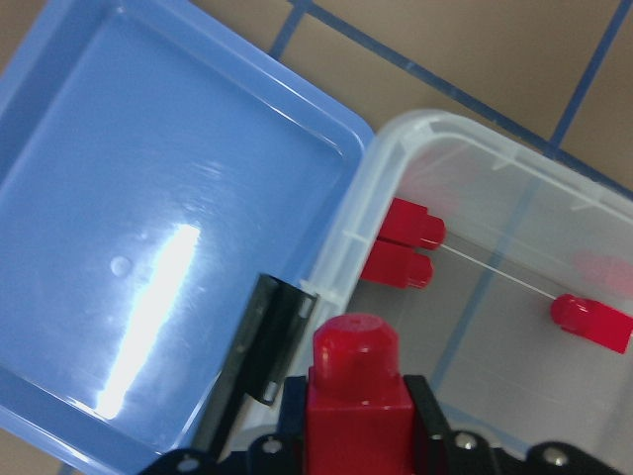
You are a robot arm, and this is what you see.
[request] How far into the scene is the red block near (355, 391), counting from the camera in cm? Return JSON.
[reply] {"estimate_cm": 13.9}
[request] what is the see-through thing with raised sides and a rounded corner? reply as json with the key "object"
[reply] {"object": "clear plastic bin"}
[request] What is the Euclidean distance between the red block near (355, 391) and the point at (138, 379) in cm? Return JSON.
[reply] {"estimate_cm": 28.3}
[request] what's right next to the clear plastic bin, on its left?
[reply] a blue tray
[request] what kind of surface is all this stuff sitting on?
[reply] a tan surface with blue grid lines
